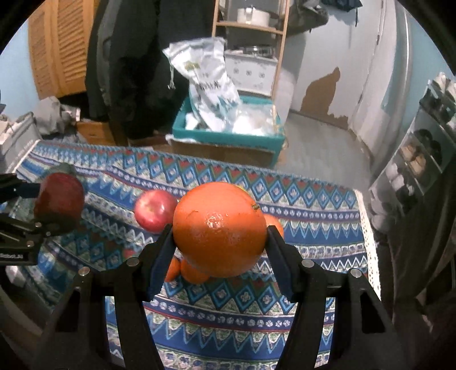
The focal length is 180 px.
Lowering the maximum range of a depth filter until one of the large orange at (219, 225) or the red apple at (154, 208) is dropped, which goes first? The red apple.
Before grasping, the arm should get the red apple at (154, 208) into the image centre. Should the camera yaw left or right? Left.
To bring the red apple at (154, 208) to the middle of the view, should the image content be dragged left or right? Right.
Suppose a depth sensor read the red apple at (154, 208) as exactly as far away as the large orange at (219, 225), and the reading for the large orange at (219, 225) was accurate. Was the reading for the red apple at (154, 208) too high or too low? Too low.
